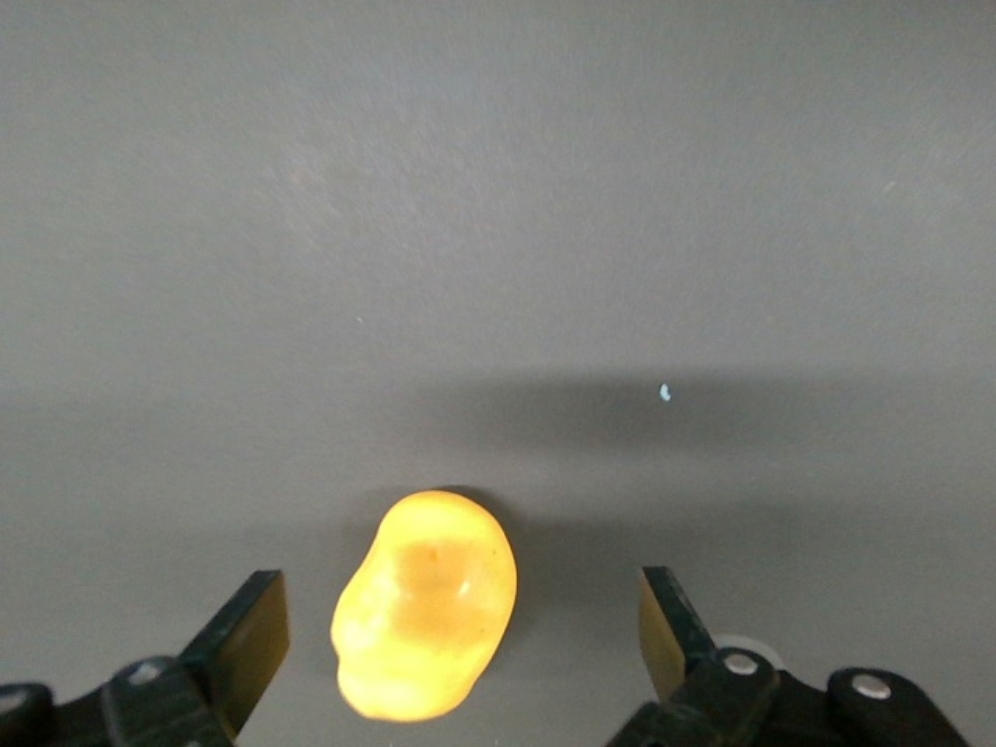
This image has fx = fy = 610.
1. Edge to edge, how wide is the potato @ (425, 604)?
About 6.1 cm across.
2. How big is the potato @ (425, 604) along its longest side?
9.2 cm, roughly.
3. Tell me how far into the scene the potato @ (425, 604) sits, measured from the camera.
The camera is 22.0 cm from the potato @ (425, 604).
